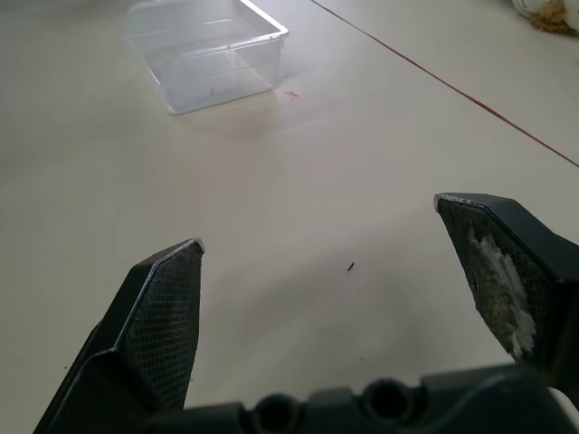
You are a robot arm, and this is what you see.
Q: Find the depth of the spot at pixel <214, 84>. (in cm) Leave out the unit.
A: 23.6
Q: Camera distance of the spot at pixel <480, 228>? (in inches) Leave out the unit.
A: 3.0
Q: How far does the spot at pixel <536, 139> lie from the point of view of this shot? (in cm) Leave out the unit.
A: 22.3
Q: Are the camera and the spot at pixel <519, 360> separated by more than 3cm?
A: Yes
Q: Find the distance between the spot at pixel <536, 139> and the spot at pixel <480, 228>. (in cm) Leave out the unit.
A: 19.4
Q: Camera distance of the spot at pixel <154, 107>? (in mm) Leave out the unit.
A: 238
